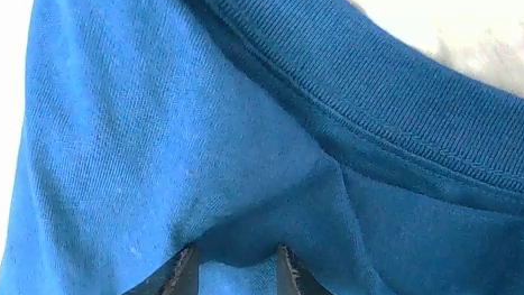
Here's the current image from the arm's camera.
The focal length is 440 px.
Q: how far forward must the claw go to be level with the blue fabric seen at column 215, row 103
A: 25 millimeters
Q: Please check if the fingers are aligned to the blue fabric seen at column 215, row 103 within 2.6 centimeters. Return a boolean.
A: false
